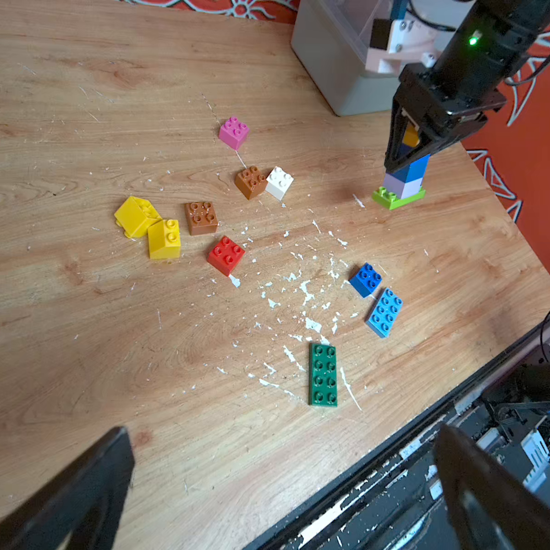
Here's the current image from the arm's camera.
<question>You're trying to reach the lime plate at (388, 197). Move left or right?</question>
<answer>Right</answer>
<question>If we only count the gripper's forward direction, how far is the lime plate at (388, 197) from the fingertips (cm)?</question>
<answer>36.1 centimeters</answer>
